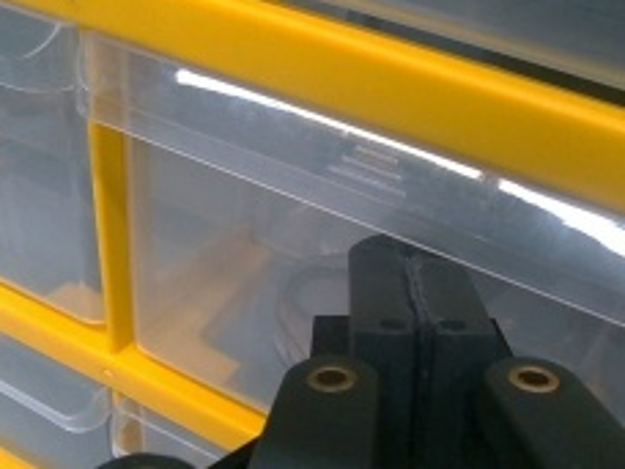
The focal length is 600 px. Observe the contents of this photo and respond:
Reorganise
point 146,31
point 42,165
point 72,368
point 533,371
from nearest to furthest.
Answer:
point 533,371 < point 146,31 < point 42,165 < point 72,368

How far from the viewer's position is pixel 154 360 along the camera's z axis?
0.157 meters

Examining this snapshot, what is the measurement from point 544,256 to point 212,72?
0.061 m

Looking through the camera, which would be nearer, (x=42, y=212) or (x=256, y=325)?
(x=256, y=325)

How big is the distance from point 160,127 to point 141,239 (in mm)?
37

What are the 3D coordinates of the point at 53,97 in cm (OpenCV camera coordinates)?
(-5.4, -2.9, 13.0)

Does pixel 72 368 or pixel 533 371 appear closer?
pixel 533 371

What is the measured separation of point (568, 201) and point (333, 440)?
0.048m

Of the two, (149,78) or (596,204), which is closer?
(596,204)

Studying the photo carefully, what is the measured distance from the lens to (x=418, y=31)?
0.292ft

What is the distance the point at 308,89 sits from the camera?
0.094 meters

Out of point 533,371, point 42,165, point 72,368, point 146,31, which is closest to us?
point 533,371

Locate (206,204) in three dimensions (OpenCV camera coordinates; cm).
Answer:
(-1.8, -0.5, 10.8)

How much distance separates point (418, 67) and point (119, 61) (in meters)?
0.055

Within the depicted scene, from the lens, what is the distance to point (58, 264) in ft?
0.512

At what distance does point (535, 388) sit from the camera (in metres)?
0.070

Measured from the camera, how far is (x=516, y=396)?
69 mm

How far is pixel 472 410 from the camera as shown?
0.078 m

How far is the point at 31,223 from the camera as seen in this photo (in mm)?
154

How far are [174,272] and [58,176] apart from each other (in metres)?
0.035

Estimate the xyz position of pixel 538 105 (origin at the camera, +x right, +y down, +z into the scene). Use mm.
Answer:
(30, -17, 79)

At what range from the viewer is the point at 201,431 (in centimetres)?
15.3
